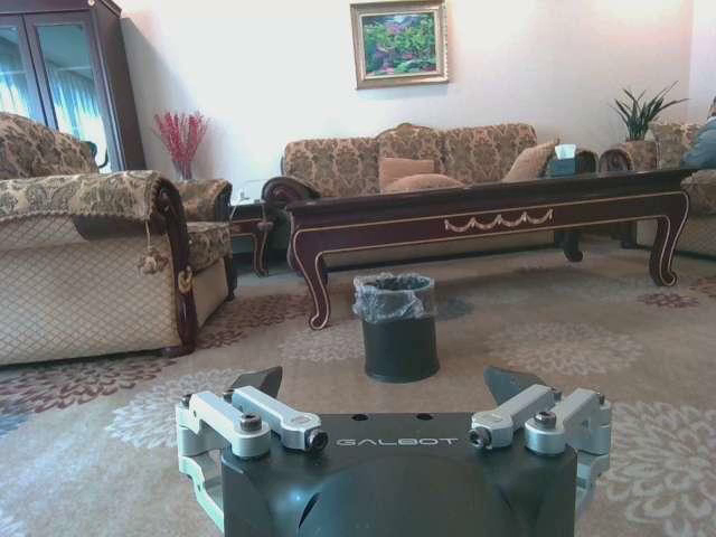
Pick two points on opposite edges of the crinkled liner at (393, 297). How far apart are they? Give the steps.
True size ≈ 22.2 cm
Opposite edges: (354, 299), (433, 296)
Size in pixels = sqrt((433 - 354)^2 + (299 - 296)^2) = 79 px
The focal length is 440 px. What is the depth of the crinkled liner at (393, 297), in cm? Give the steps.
Depth = focal length * true size / size in pixels = 440 * 22.2 / 79 = 123.6 cm
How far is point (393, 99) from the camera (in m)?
3.717
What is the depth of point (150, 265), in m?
1.372
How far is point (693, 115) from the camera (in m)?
3.898
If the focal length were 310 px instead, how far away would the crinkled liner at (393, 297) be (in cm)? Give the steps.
Depth = focal length * true size / size in pixels = 310 * 22.2 / 79 = 87.1 cm
